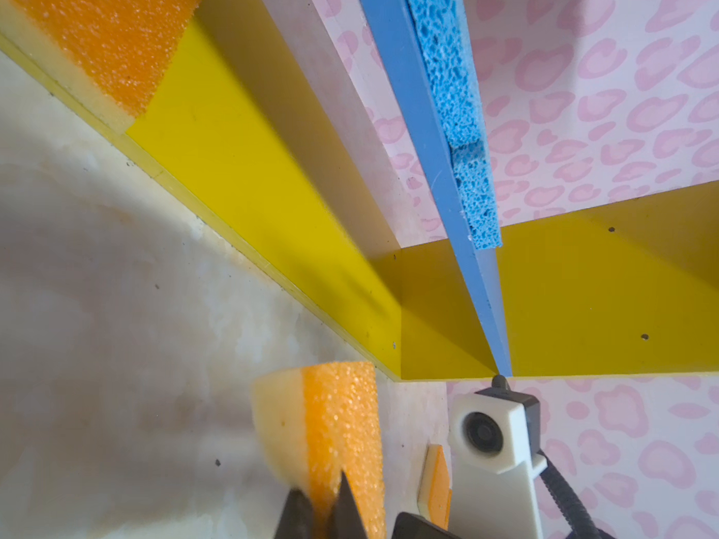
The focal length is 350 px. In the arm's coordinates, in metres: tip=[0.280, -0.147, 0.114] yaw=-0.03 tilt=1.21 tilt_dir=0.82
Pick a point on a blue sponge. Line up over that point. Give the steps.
Blue sponge: at (431, 31)
Going straight down, the gripper lands at: (90, 466)
Error right in the image ≈ 0.005 m
Error up in the image ≈ 0.135 m
Image right, in the arm's axes = (cos(yaw), sin(yaw)) = (cos(-0.03), sin(-0.03)) = (1.000, -0.030)
Image up, in the arm's axes = (-sin(yaw), cos(yaw)) = (0.030, 1.000)
Move = error right × image right + error up × image up = 0.005 × (1.000, -0.030) + 0.135 × (0.030, 1.000) = (0.009, 0.135) m
Goal = tip + move = (0.280, -0.147) + (0.009, 0.135) = (0.289, -0.012) m
Length of the move = √(0.009² + 0.135²) = 0.135 m
Lined up to begin with (within 0.02 m)? 0.135 ≥ 0.02, so no
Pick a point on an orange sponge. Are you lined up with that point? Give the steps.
Orange sponge: at (315, 406)
Going straight down, the gripper lands at: (90, 466)
Error right in the image ≈ -0.014 m (measured parallel to the ground, though from here the point appears right of the landing spot)
Error up in the image ≈ 0.021 m
Image right, in the arm's axes = (cos(yaw), sin(yaw)) = (cos(-0.03), sin(-0.03)) = (1.000, -0.030)
Image up, in the arm's axes = (-sin(yaw), cos(yaw)) = (0.030, 1.000)
Move = error right × image right + error up × image up = -0.014 × (1.000, -0.030) + 0.021 × (0.030, 1.000) = (-0.013, 0.021) m
Goal = tip + move = (0.280, -0.147) + (-0.013, 0.021) = (0.267, -0.126) m
Length of the move = √((-0.013)² + 0.021²) = 0.025 m
Lined up (within 0.02 m)? 0.025 ≥ 0.02, so no
